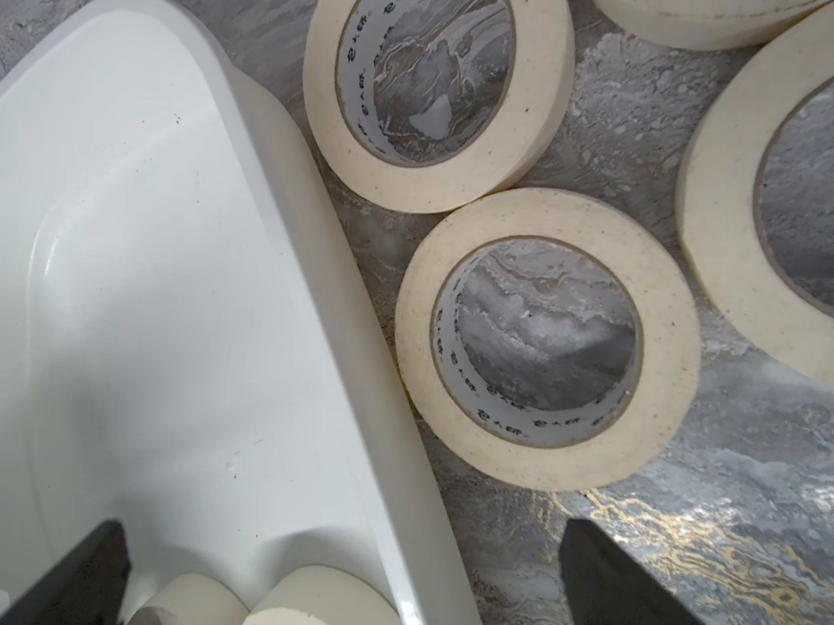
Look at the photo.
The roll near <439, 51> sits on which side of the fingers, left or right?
right

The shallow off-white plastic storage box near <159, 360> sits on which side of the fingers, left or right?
left

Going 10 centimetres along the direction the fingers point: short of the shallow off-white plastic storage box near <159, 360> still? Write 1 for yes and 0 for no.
1

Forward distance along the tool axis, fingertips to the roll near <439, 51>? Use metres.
roughly 0.195 metres

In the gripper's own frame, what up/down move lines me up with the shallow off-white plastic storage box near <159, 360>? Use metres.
down 0.123 metres

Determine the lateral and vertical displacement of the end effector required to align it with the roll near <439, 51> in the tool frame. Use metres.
right 0.041 metres; up 0.070 metres

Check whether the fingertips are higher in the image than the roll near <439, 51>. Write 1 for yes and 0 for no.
0

